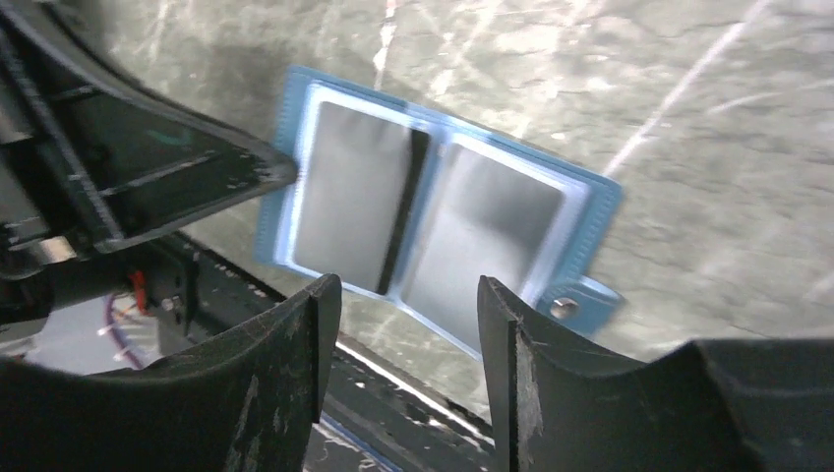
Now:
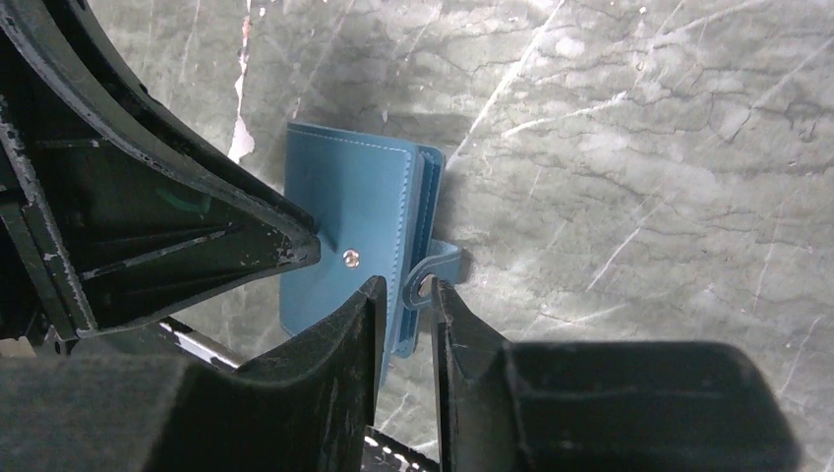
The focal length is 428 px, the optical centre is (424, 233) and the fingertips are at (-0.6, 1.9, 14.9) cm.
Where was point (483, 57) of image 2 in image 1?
[689, 19]
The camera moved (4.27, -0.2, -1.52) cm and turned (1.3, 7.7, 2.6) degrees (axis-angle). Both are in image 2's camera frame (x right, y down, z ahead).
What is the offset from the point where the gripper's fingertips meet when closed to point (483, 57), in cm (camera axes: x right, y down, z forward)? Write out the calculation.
Same point in image 1: (689, 19)
Lens distortion: small
Corrected for the turn = (689, 19) rotated by (-1.3, -7.7, -2.6) degrees = (604, 35)
Parallax in x = 604 − 483 = 121 px
Pixels from centre = 604 − 424 = 180 px
Depth = (focal length × move right − pixels from centre × move ahead) ÷ parallax = (428 × 4.27 − 180 × (-1.52)) ÷ 121 = (1827.56 − (-273.6)) ÷ 121 = 2101.16 ÷ 121 = 17.4 cm
Right of the camera = (x − centre x) × depth ÷ focal length = (483 − 424) × 17.4 ÷ 428 = 2.4 cm
Down from the camera = (y − centre y) × depth ÷ focal length = (57 − 233) × 17.4 ÷ 428 = -7.2 cm
From the fingertips = (right, down, depth) − fingertips = (2.4, -7.2, 17.4) − (-0.6, 1.9, 14.9) = (3.0, -9.1, 2.5) cm
Between the fingers? no
